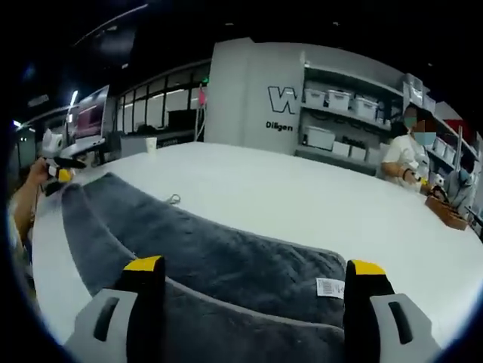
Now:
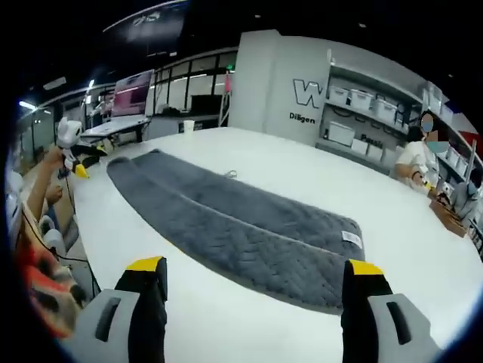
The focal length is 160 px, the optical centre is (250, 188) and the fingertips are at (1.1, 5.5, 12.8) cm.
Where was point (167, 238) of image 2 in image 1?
[87, 288]
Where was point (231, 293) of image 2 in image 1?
out of view
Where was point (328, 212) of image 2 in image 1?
[297, 245]
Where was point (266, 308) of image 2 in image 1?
out of view
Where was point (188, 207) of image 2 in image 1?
[107, 248]
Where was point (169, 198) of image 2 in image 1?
[94, 235]
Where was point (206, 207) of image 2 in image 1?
[125, 248]
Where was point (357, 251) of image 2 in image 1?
[339, 307]
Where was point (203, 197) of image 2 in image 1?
[129, 234]
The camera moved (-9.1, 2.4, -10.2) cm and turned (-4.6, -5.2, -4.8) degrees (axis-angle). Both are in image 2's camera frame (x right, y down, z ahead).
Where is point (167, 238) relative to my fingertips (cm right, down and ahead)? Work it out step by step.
Same point in image 1: (87, 288)
Lens distortion: too large to triangulate
Estimated depth ≈ 21.8 cm
Right of the camera ≈ -12.9 cm
Down from the camera ≈ 7.8 cm
Offset = (right, down, depth) − fingertips = (-12.9, 7.8, 21.8) − (1.1, 5.5, 12.8) = (-14.0, 2.3, 9.0) cm
Would closing now pinch that exact spot? no
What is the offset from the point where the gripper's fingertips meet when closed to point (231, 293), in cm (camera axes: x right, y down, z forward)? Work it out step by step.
Same point in image 1: out of view, so can't triangulate
Estimated depth ≈ 16.3 cm
Right of the camera ≈ -2.3 cm
Down from the camera ≈ 12.7 cm
Offset = (right, down, depth) − fingertips = (-2.3, 12.7, 16.3) − (1.1, 5.5, 12.8) = (-3.4, 7.2, 3.5) cm
Would closing now pinch that exact spot? no
